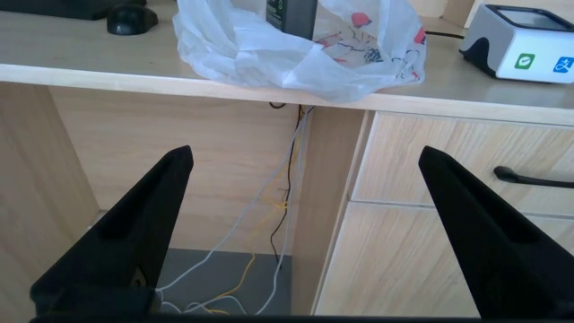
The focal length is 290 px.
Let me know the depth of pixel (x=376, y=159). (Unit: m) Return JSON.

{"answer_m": 0.35}

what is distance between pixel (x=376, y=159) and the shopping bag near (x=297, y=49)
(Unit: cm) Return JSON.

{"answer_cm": 20}

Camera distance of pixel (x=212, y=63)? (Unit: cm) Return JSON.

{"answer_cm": 28}

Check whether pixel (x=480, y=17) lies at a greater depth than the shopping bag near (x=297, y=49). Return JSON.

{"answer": true}

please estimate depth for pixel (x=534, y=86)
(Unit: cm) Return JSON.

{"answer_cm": 34}

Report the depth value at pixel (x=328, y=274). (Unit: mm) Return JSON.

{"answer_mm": 498}

